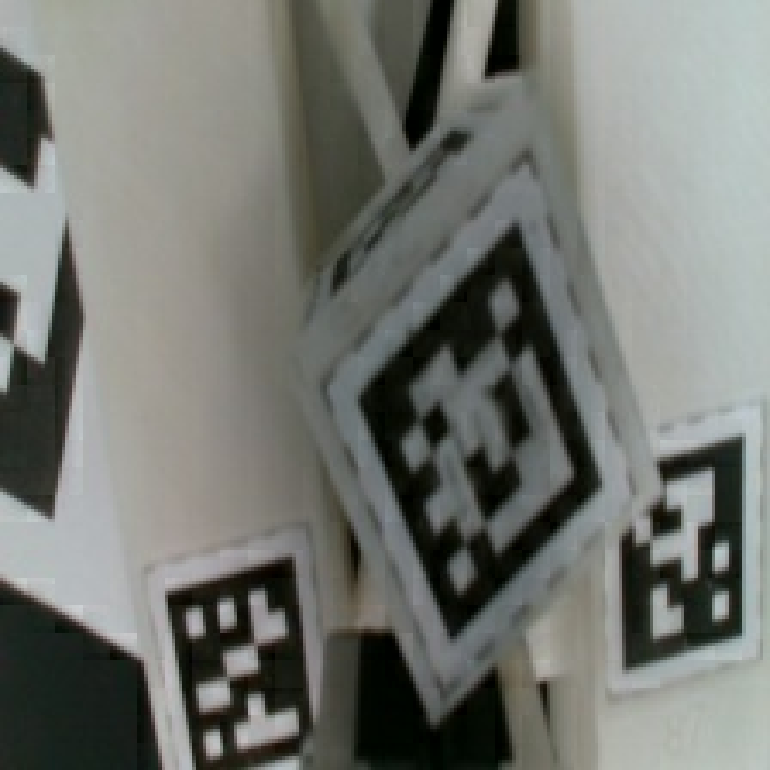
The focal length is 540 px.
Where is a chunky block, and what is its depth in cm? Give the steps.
Location: (465, 390)
Opposite edges: (323, 451), (620, 354)
Size in the image = √((620 − 323)² + (451 − 354)²) = 312 px
Actual size ≈ 3.3 cm
Depth = focal length × actual size ÷ size in the image = 540 × 3.3 ÷ 312 = 5.7 cm
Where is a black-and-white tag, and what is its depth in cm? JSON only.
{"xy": [682, 582], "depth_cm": 8.7}
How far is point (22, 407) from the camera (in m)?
0.110
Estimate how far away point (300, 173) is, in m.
0.083
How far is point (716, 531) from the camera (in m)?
0.086
